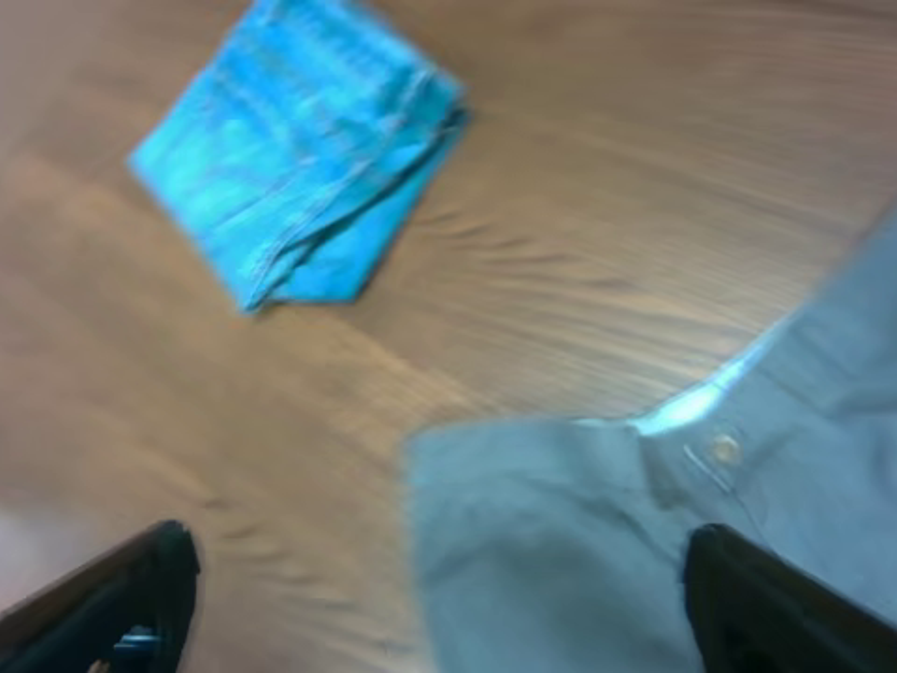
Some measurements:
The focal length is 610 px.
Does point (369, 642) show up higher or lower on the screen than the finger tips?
Lower.
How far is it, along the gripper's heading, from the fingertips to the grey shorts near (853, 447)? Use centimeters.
22.3 cm.
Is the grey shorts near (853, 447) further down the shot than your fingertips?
No.
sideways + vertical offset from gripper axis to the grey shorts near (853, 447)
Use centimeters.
Right by 24.1 cm and down by 13.6 cm.
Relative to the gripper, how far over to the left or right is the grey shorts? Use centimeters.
Right by 24.1 cm.
